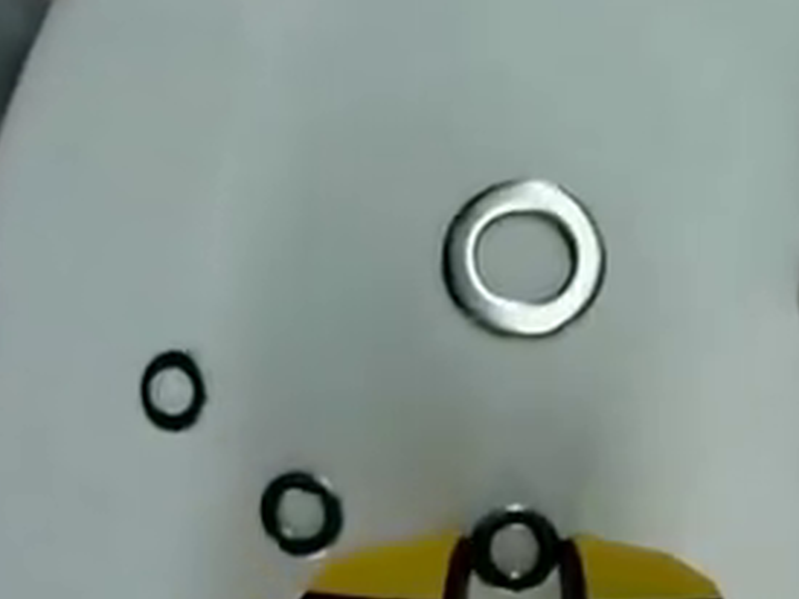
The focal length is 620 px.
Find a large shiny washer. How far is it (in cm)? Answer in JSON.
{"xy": [544, 202], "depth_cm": 13.7}
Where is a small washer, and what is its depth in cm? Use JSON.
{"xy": [294, 481], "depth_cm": 12.3}
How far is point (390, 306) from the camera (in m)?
0.132
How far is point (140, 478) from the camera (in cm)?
12.2
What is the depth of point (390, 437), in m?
0.125
